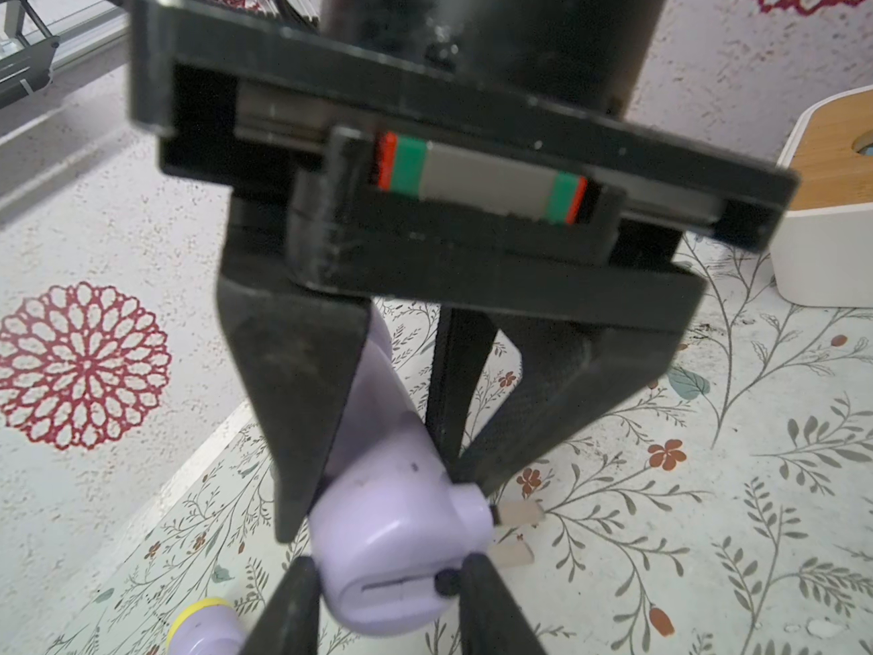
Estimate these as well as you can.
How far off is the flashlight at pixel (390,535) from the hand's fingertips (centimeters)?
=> Around 1.4 centimeters
